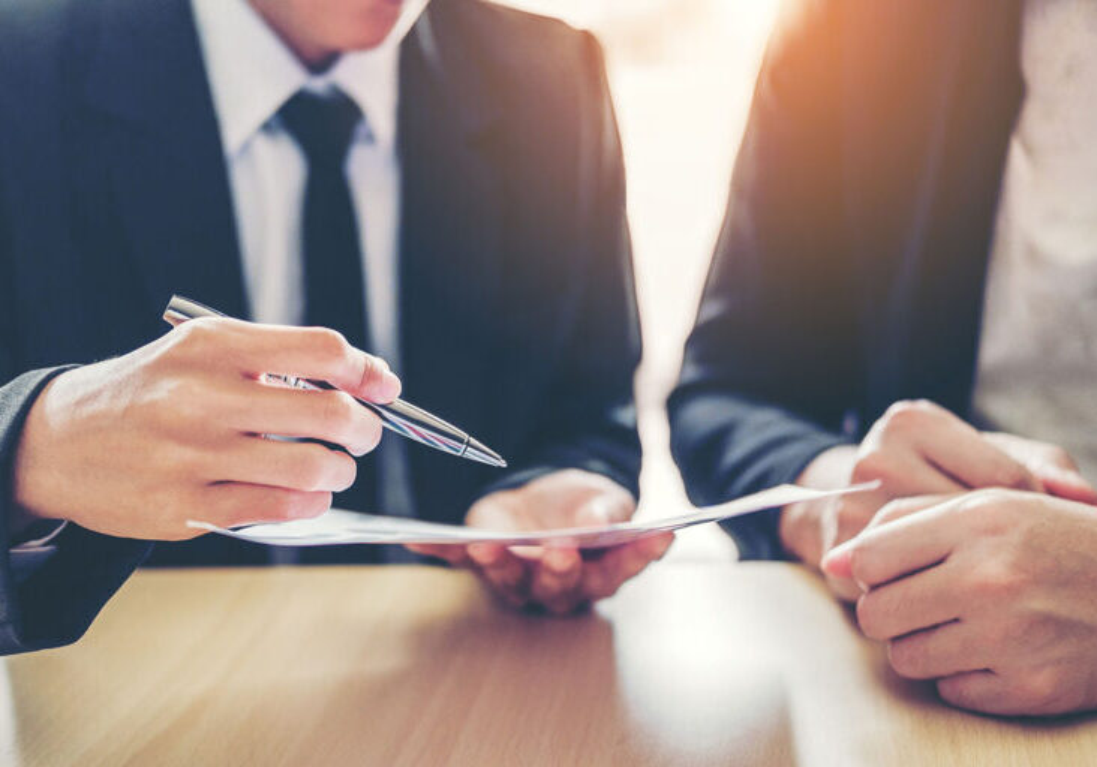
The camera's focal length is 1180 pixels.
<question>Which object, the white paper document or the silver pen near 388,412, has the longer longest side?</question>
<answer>The white paper document</answer>
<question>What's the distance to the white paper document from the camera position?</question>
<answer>45 centimetres</answer>
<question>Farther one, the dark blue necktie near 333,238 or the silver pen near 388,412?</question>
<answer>The dark blue necktie</answer>
